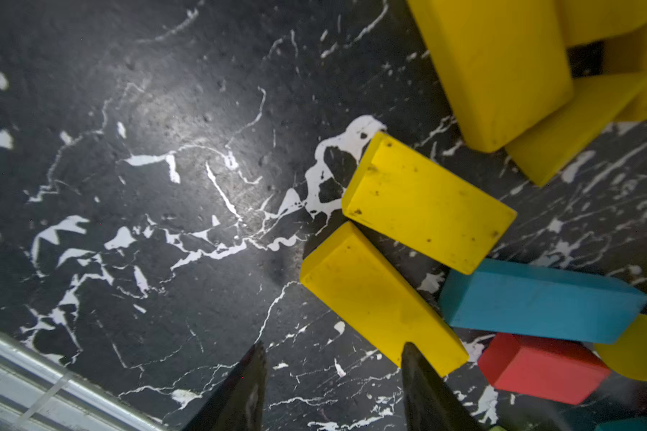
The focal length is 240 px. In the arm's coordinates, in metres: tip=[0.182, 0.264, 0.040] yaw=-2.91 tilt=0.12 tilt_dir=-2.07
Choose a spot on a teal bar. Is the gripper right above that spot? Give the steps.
Teal bar: at (541, 298)
Going straight down, the gripper lands at: (332, 302)
Gap right in the picture: about 0.093 m
Gap up in the picture: about 0.012 m
Picture right, in the arm's axes = (cos(yaw), sin(yaw)) = (cos(-2.91), sin(-2.91)) = (-0.973, -0.230)
Picture up, in the arm's axes = (-sin(yaw), cos(yaw)) = (0.230, -0.973)
Move = gap right * picture right + gap up * picture up = 0.093 * (-0.973, -0.230) + 0.012 * (0.230, -0.973) = (-0.088, -0.033) m
New position = tip + move = (0.182, 0.264) + (-0.088, -0.033) = (0.094, 0.231) m
Distance to move = sqrt((-0.088)^2 + (-0.033)^2) = 0.094 m
Lined up (within 0.02 m)? 0.094 >= 0.02, so no
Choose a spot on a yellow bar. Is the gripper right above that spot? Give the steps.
Yellow bar: at (373, 295)
Going straight down, the gripper lands at: (332, 302)
Gap right in the picture: about 0.016 m
Gap up in the picture: about 0.016 m
Picture right, in the arm's axes = (cos(yaw), sin(yaw)) = (cos(-2.91), sin(-2.91)) = (-0.973, -0.230)
Picture up, in the arm's axes = (-sin(yaw), cos(yaw)) = (0.230, -0.973)
Move = gap right * picture right + gap up * picture up = 0.016 * (-0.973, -0.230) + 0.016 * (0.230, -0.973) = (-0.012, -0.019) m
New position = tip + move = (0.182, 0.264) + (-0.012, -0.019) = (0.170, 0.245) m
Distance to move = sqrt((-0.012)^2 + (-0.019)^2) = 0.022 m
Lined up (within 0.02 m)? 0.022 >= 0.02, so no
